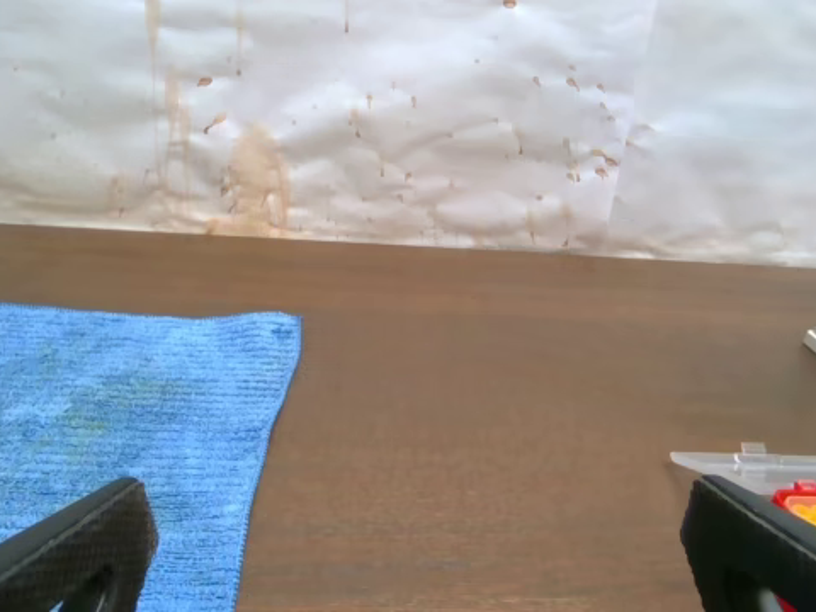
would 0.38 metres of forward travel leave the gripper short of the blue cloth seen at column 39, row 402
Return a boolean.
false

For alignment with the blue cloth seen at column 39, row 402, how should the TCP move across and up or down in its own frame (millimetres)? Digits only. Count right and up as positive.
-251, -139

